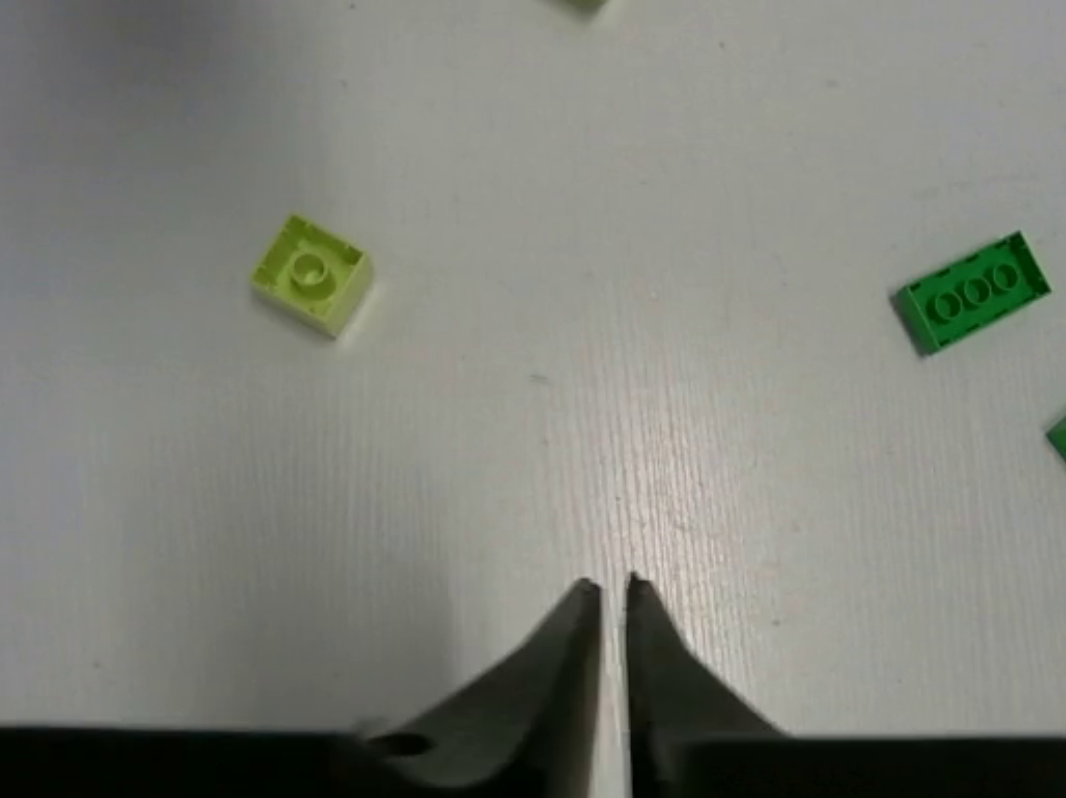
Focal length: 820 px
The camera depth at the dark green lego @ <994, 280> is 35.4 centimetres.
The dark green lego @ <994, 280> is approximately 3.0 centimetres in width.
